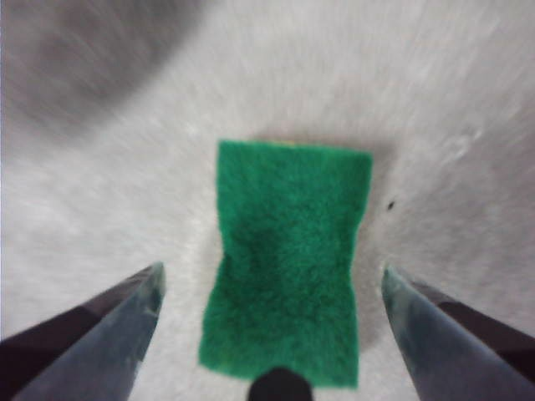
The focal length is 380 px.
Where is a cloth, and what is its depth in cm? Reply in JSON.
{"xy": [288, 280], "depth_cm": 16.1}
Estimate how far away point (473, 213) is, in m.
0.192
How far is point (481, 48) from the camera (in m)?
0.198
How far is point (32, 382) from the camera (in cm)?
6.9
